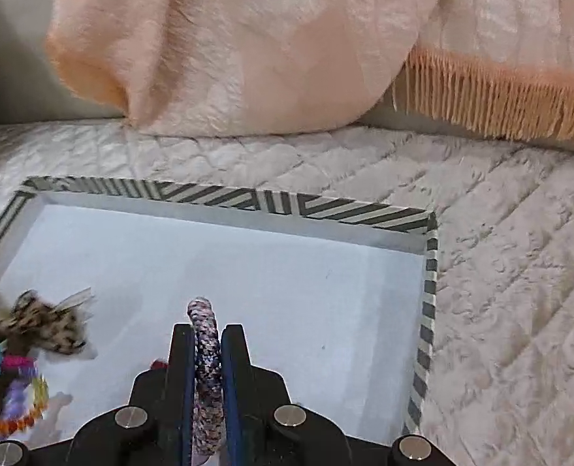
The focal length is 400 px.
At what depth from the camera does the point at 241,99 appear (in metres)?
0.31

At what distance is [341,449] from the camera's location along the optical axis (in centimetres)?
7.2

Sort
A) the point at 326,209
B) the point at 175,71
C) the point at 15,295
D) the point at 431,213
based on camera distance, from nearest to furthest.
the point at 431,213
the point at 326,209
the point at 15,295
the point at 175,71

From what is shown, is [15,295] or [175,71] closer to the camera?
[15,295]

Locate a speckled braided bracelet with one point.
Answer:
(205, 353)

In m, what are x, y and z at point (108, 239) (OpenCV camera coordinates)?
(-0.137, 0.005, 0.288)

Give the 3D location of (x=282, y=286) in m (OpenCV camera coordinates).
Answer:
(-0.002, 0.032, 0.243)

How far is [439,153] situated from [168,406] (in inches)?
10.79

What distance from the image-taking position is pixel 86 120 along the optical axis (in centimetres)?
44.5

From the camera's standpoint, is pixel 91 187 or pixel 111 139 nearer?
pixel 91 187

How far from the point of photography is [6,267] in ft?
0.94

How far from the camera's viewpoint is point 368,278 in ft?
0.78

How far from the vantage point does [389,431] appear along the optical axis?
183 millimetres

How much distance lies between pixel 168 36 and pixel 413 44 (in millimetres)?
194

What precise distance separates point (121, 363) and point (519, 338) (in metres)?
0.24

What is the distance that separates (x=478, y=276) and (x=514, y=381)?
0.07 m

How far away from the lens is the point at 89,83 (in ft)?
1.09

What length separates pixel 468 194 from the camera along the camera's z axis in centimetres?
26.5
